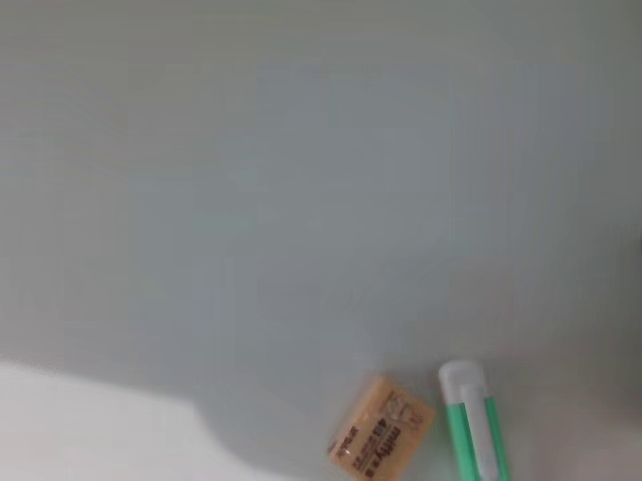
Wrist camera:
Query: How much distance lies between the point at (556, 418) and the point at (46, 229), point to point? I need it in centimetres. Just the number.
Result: 18.7
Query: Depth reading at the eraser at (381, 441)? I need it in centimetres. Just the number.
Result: 20.0
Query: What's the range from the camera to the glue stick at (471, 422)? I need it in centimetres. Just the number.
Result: 20.4
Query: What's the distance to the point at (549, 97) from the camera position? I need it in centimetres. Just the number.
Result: 22.7
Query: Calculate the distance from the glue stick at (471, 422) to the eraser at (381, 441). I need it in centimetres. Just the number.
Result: 3.1
